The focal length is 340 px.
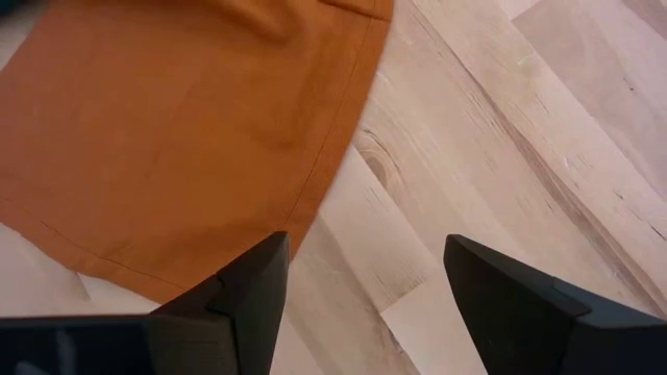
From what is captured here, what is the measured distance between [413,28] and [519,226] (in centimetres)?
14.7

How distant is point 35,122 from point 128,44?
7.8cm

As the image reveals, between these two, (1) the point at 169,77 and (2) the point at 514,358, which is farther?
(1) the point at 169,77

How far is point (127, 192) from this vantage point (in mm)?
209

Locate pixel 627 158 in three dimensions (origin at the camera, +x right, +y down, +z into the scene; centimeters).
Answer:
(19.0, -2.0, 21.4)

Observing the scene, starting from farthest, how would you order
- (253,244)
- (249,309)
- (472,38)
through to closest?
1. (472,38)
2. (253,244)
3. (249,309)

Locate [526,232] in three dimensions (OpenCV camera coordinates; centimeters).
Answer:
(12.1, 2.6, 20.7)

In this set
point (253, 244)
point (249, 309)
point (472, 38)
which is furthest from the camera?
point (472, 38)

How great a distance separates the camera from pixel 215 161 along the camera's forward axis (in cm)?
21.1

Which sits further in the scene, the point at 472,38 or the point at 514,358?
the point at 472,38

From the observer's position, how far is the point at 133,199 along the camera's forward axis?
208mm

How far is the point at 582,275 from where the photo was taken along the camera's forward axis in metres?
0.203

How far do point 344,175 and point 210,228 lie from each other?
0.088 m

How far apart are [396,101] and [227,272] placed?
6.96 inches

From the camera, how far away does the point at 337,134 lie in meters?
0.215

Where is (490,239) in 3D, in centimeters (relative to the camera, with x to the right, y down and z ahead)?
(9.8, 3.0, 20.7)

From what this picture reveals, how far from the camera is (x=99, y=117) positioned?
21.8cm

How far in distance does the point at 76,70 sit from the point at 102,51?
2.1 centimetres

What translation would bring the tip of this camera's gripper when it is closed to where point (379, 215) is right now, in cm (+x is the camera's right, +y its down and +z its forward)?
(1.9, -0.3, 10.0)

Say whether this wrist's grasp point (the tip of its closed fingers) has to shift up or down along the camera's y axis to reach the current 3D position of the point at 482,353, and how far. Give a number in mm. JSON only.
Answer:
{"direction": "down", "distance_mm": 24}

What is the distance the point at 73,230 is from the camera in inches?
8.01

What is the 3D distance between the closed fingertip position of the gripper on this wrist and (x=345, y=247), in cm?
9.9

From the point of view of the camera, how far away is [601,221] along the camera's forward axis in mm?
208

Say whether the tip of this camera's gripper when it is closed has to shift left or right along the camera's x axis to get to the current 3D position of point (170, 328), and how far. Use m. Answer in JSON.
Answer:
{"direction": "left", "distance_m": 0.030}

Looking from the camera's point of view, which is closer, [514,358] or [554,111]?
[514,358]

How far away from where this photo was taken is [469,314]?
0.093 m

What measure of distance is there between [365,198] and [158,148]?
5.29 inches
